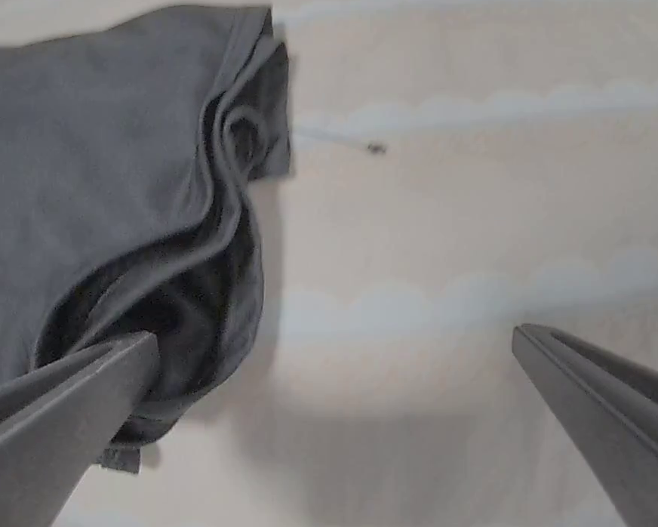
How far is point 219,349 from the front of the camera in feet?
0.41

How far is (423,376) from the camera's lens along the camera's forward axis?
0.12 metres

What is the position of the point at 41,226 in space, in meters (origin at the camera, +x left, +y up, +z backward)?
(0.112, 0.008, -0.133)

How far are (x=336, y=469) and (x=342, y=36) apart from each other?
17.6 cm

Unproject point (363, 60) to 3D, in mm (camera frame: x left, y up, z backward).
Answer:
(-16, 91, -160)

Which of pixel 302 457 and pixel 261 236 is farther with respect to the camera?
pixel 261 236

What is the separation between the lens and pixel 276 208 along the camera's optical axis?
5.67 inches

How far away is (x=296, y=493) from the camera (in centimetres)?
11.7

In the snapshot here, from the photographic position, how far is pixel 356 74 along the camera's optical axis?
0.16 meters

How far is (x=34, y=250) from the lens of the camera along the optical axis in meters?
0.13

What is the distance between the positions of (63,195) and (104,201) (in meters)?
0.02

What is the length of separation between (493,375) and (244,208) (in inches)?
3.77

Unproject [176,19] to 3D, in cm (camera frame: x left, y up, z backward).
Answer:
(7.7, 11.6, -15.9)

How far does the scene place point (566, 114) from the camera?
0.14 meters

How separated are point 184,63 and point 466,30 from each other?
0.444ft

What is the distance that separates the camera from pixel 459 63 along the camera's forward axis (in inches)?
6.02

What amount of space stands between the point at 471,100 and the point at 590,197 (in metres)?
0.06

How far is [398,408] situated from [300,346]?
36 mm

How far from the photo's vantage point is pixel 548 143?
0.448ft

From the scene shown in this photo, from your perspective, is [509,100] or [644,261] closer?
[644,261]
